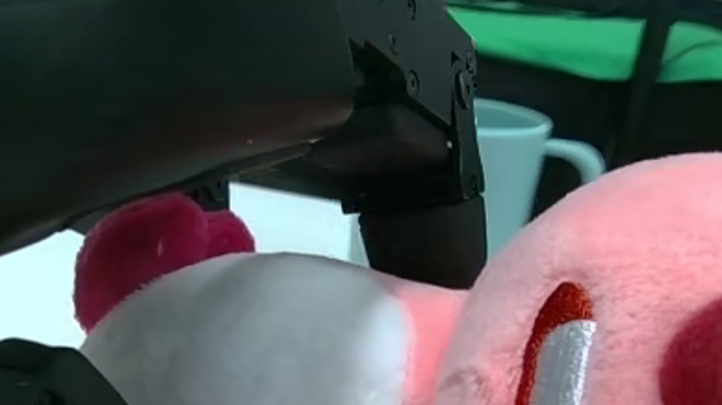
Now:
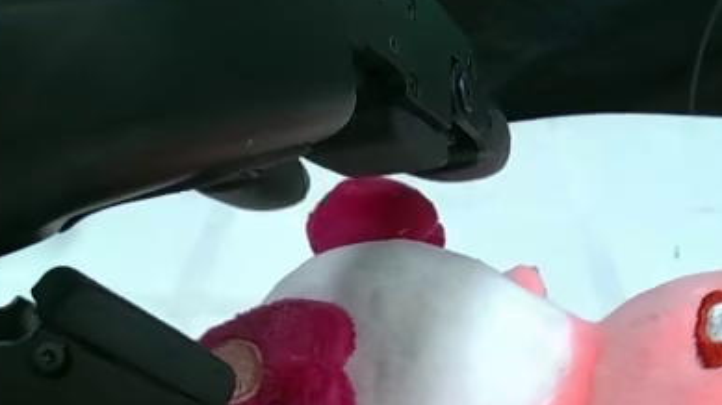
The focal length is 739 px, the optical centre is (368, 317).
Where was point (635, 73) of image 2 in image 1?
out of view
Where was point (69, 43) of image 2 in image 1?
on the gripper
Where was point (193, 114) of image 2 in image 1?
on the gripper
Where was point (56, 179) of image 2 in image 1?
on the gripper
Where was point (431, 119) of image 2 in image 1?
on the gripper
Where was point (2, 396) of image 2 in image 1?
on the gripper
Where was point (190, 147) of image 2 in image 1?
on the gripper
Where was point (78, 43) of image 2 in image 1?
on the gripper
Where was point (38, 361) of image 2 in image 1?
on the gripper
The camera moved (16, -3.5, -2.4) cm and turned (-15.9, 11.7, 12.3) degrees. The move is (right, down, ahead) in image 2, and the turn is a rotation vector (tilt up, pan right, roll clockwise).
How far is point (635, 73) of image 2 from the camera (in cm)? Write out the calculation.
Match in image 1: out of view, so can't triangulate
Estimated depth ≈ 71.7 cm
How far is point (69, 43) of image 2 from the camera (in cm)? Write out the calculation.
Match in image 1: it moves with the camera, so can't triangulate
Estimated depth ≈ 6.2 cm
